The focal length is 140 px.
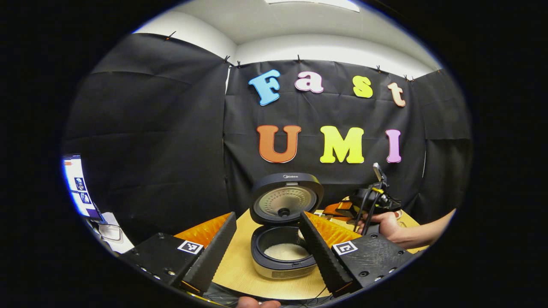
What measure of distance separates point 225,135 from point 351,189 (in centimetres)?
102.1

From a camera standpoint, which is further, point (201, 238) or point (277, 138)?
point (277, 138)

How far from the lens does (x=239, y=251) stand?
0.376 m

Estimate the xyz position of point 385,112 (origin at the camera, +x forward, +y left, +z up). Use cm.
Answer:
(72.8, -86.0, 36.6)

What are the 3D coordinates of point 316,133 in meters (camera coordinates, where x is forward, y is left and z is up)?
(0.899, -0.299, 0.163)

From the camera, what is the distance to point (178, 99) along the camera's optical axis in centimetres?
61.5

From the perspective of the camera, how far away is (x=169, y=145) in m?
0.608

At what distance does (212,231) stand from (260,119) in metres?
0.960

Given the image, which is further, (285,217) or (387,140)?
(387,140)

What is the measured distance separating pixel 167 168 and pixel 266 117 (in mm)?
770

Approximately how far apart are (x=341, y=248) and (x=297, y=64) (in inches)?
49.26

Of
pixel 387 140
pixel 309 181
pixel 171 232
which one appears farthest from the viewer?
pixel 387 140

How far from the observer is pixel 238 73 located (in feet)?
3.234

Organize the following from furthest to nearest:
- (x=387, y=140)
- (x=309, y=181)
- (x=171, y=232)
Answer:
(x=387, y=140) > (x=171, y=232) > (x=309, y=181)

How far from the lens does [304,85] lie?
0.895m

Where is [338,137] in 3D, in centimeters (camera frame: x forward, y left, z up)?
(86.1, -45.7, 13.7)

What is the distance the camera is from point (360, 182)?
80.4cm

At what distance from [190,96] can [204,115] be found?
0.623 feet

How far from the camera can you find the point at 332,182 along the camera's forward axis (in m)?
0.852

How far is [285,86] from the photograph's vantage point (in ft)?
3.047

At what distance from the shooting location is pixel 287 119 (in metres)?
0.942

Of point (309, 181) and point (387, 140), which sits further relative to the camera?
point (387, 140)

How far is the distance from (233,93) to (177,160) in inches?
28.36
